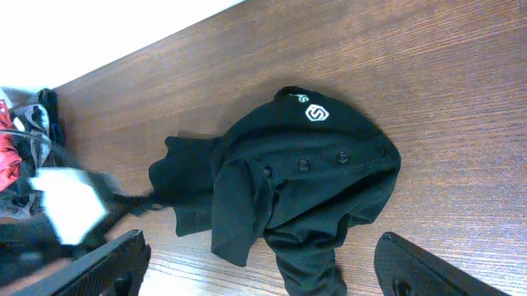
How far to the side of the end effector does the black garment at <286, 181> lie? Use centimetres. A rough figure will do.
3 cm right.
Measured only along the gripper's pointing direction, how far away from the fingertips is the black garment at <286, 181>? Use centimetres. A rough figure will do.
18 cm.
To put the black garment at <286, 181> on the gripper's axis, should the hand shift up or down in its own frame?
Down.
